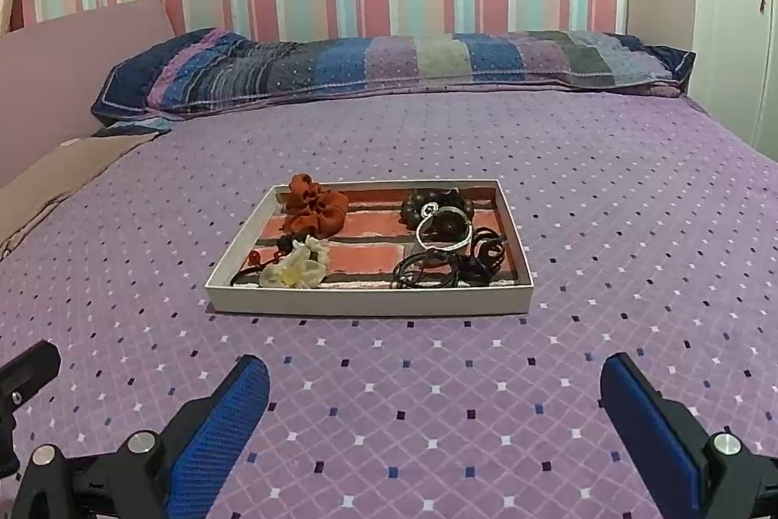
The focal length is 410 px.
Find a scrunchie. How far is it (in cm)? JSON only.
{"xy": [316, 211], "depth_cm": 51.5}
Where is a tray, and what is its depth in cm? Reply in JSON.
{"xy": [345, 293], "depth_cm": 36.8}
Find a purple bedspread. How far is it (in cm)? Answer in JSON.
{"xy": [436, 503], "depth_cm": 22.8}
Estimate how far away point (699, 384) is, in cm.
28.1
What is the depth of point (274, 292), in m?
0.368
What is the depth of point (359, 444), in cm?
26.7
